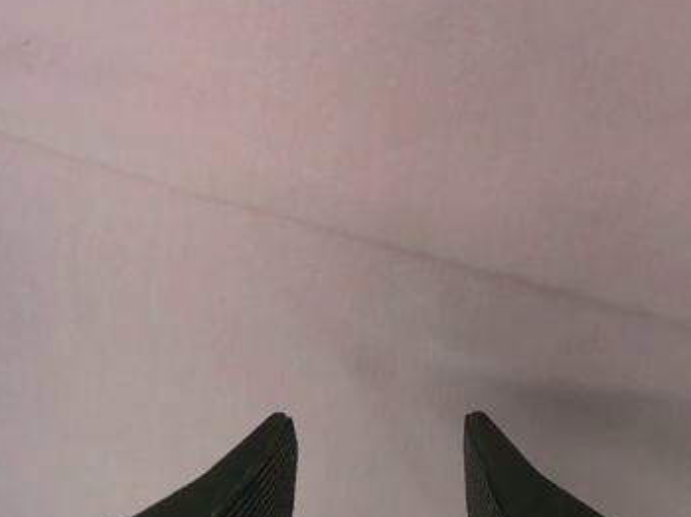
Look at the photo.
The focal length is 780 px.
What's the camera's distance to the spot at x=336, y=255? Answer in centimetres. 18.8
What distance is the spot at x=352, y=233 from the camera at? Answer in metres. 0.185
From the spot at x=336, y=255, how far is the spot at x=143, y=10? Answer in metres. 0.079
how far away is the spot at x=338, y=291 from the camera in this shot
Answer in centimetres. 19.0
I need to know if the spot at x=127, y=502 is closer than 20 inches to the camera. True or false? true
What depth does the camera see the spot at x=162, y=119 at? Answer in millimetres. 207
